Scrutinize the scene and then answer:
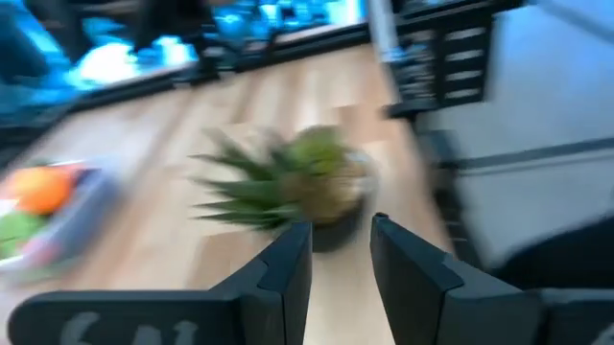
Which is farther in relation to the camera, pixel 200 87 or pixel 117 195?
pixel 200 87

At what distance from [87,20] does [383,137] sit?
1.142 ft

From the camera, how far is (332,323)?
0.23 m

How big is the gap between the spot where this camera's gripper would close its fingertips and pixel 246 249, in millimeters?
212

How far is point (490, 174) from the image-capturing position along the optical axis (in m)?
1.35

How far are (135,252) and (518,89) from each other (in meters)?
2.07

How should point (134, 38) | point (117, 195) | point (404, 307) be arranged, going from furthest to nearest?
1. point (117, 195)
2. point (134, 38)
3. point (404, 307)

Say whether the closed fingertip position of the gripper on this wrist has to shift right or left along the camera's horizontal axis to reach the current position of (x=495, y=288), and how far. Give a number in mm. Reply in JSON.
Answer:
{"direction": "right", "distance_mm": 25}

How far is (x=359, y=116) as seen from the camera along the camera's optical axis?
0.43m

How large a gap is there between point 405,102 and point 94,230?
0.43m

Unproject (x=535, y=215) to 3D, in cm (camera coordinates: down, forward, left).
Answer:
(14.7, 115.5, -84.7)

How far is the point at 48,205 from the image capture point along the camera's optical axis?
349 millimetres

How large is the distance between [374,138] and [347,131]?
4.0 cm

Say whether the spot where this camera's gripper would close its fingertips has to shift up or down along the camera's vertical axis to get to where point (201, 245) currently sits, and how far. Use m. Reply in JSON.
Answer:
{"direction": "down", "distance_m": 0.053}

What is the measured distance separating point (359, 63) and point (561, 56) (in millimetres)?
2079

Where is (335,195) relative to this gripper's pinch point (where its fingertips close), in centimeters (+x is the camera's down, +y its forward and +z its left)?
(-0.5, 12.7, -0.9)

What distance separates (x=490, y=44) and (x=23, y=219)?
0.78 m

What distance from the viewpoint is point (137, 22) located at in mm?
292

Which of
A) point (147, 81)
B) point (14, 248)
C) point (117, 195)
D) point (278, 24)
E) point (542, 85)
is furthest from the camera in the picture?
point (542, 85)

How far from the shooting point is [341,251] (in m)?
0.27

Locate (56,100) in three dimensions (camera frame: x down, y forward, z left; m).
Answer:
(-0.189, 0.765, 0.632)

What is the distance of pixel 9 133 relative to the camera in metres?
0.64

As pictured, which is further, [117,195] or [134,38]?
[117,195]

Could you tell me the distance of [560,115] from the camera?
4.992 feet

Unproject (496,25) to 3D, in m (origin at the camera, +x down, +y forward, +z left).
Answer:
(-0.287, 0.586, -0.354)

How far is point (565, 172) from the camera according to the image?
1263mm

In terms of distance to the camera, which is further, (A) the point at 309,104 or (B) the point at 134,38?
(A) the point at 309,104
